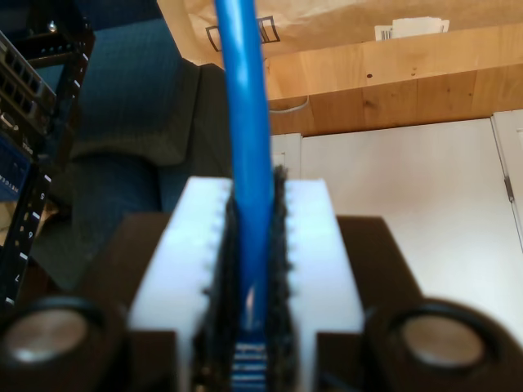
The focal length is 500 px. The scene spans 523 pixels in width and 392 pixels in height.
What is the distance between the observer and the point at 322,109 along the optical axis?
228.2 cm

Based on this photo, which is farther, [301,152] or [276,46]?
[301,152]

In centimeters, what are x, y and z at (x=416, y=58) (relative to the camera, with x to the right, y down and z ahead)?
(21.5, -19.7, 72.4)

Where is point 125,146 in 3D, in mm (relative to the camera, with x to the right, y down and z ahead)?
(-332, -112, 1168)

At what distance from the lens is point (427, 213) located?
2034 millimetres

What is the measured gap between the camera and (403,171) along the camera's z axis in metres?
2.152

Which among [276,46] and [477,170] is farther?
[477,170]

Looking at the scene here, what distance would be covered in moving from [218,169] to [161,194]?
0.227m

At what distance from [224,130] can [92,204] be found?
1.609 ft

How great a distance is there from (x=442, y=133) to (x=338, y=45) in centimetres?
173.0

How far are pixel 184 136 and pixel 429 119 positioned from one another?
4.616ft

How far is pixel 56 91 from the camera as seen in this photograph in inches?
22.40

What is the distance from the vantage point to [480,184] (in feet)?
6.653

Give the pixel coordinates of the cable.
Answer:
(245, 122)

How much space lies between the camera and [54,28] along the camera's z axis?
629mm

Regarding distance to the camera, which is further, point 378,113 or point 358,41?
point 378,113

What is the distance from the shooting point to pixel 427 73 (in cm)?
76.1

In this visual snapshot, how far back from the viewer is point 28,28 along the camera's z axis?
2.109 feet
